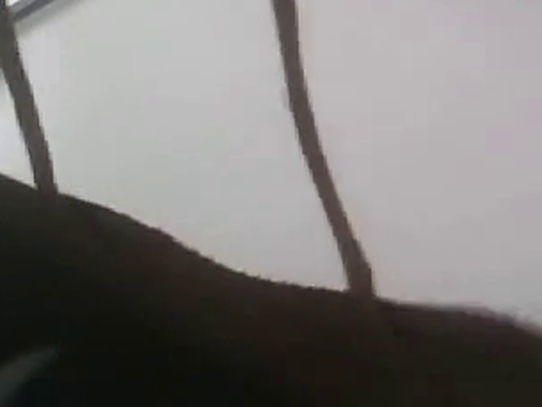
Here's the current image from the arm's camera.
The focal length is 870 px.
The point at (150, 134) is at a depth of fifty-seven centimetres.
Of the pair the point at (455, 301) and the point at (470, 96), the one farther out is the point at (470, 96).
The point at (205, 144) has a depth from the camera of fifty-six centimetres.
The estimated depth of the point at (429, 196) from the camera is forty-nine centimetres.
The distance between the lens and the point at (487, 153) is fifty centimetres.
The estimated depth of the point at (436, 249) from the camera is forty-seven centimetres.
